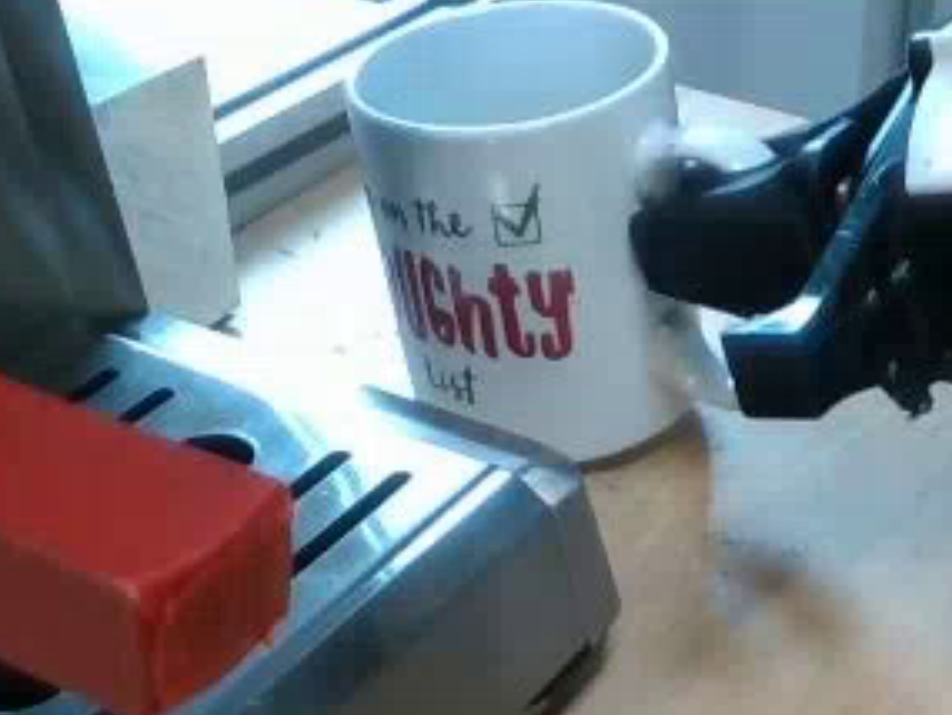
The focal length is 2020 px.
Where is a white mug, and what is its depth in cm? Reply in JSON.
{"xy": [542, 302], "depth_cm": 49.0}
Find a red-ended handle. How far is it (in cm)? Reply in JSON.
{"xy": [105, 556], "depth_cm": 17.0}
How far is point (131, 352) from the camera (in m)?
0.462
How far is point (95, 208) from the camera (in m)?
0.462
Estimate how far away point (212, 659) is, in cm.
17.6
